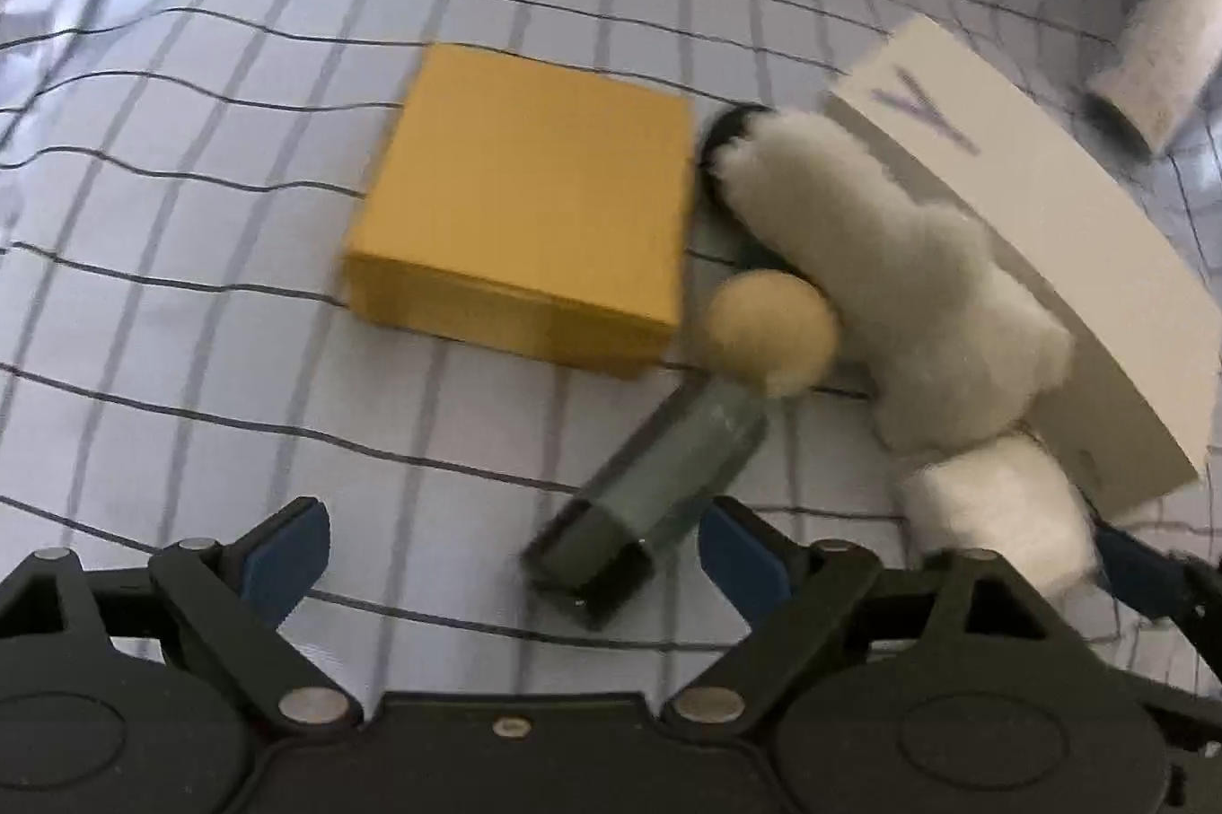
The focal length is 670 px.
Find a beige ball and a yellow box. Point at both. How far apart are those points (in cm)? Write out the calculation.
Beige ball: at (769, 328), depth ~ 16.7 cm
Yellow box: at (525, 210), depth ~ 16.9 cm
Offset in the image plane ~ 7.1 cm
Depth offset = 16.9 - 16.7 = 0.2 cm
Straight-line distance = sqrt(offset in the image plane**2 + depth offset**2) = sqrt(7.1**2 + 0.2**2) = 7.1 cm
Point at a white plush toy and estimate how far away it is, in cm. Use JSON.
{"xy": [959, 347], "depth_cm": 14.5}
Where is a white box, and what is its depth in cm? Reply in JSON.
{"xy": [949, 149], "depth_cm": 17.0}
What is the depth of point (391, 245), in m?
0.161
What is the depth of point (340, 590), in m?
0.156
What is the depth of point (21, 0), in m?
0.192
